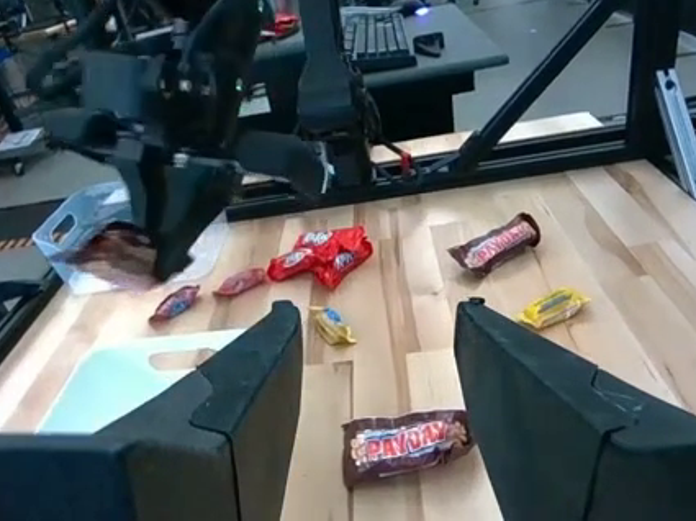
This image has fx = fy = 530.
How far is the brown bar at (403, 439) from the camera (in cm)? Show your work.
Actual span ≈ 3.4 cm
Opposite edges: (400, 415), (409, 471)
Apparent span = √((409 - 400)² + (471 - 415)²) = 57 px
Distance = focal length · actual span / apparent span = 530 · 3.4 / 57 = 31.6 cm
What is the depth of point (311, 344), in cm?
46.9
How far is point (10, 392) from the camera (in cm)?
48.8
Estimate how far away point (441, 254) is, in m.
0.549
